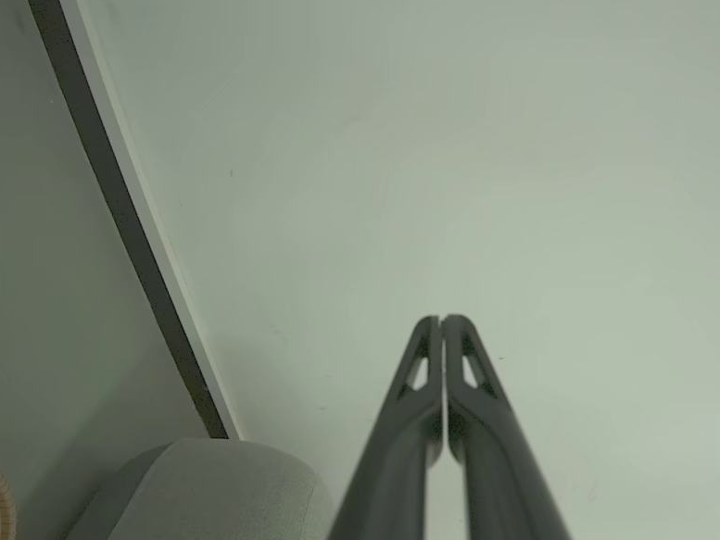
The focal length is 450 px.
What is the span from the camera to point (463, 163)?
607 mm

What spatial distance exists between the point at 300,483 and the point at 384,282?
320mm

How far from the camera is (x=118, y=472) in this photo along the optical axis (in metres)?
0.699

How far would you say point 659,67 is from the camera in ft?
1.660

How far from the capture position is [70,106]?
0.659 m

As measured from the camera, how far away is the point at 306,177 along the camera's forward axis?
65.7 cm

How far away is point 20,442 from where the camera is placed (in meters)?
0.581

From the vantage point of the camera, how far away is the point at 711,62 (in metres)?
0.492

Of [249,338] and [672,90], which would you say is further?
[249,338]

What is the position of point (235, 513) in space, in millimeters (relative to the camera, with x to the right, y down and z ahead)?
(-158, 314, 592)

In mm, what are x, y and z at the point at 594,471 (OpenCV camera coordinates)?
(506, 440, 892)

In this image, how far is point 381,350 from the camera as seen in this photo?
799 mm

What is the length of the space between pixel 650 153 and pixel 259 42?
0.519 meters

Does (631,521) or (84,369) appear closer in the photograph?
(84,369)

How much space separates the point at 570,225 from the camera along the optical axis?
0.627 metres

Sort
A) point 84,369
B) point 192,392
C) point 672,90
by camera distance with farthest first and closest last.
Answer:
point 192,392
point 84,369
point 672,90

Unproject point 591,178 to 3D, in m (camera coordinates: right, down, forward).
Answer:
(0.318, -0.128, 0.588)

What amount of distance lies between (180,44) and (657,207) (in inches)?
26.14

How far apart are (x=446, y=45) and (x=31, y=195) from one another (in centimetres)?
53.3

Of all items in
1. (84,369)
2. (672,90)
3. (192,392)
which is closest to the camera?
(672,90)

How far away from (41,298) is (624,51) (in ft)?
2.554

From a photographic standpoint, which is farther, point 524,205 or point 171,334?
point 171,334

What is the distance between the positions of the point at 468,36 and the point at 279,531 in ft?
2.146
